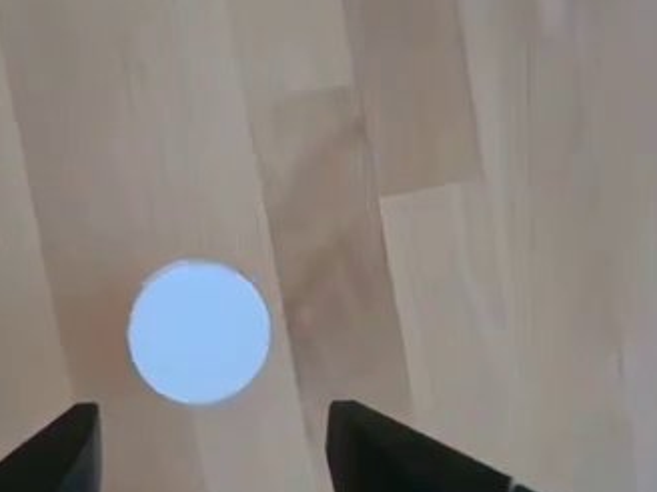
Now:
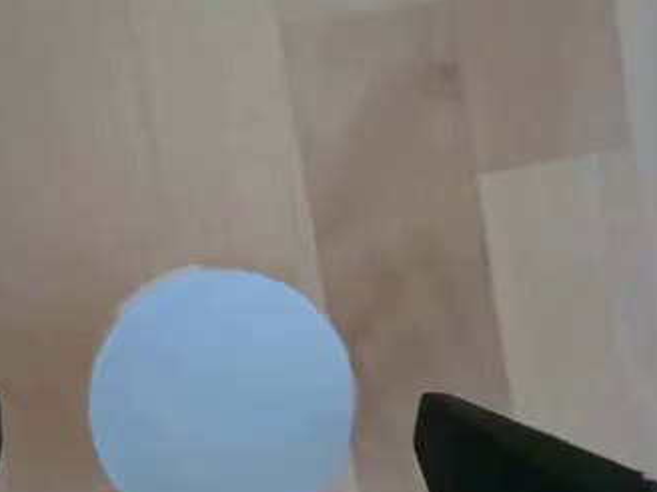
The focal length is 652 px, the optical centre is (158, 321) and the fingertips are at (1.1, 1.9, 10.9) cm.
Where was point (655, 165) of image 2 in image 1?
[501, 192]
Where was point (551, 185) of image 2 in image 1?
[429, 204]
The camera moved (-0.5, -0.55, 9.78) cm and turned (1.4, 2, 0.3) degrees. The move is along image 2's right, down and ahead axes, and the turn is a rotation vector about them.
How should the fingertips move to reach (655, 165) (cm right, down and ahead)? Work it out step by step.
Match in image 1: (501, 192)
Lens distortion: small
Without the rotation = (501, 192) rotated by (-1.4, -2, -0.3) degrees = (470, 209)
Disparity in x = 470 - 655 = -185 px
Pixels from centre = 470 - 158 = 312 px
Depth = (focal length · move right - pixels from centre · move ahead) / disparity = (652 · (-0.5) - 312 · 9.78) / (-185) = (-326 - 3051.36) / (-185) = -3377.36 / (-185) = 18.3 cm
Right of the camera ≈ 14.2 cm
Down from the camera ≈ -4.5 cm
Offset = (right, down, depth) - fingertips = (14.2, -4.5, 18.3) - (1.1, 1.9, 10.9) = (13.1, -6.4, 7.4) cm
Between the fingers? no
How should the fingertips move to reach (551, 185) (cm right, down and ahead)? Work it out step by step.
Match in image 1: (429, 204)
Lens distortion: small
Without the rotation = (429, 204) rotated by (-1.4, -2, -0.3) degrees = (401, 221)
Disparity in x = 401 - 551 = -150 px
Pixels from centre = 401 - 158 = 243 px
Depth = (focal length · move right - pixels from centre · move ahead) / disparity = (652 · (-0.5) - 243 · 9.78) / (-150) = (-326 - 2376.54) / (-150) = -2702.54 / (-150) = 18.0 cm
Right of the camera ≈ 11.0 cm
Down from the camera ≈ -3.8 cm
Offset = (right, down, depth) - fingertips = (11.0, -3.8, 18.0) - (1.1, 1.9, 10.9) = (9.9, -5.7, 7.1) cm
Between the fingers? no
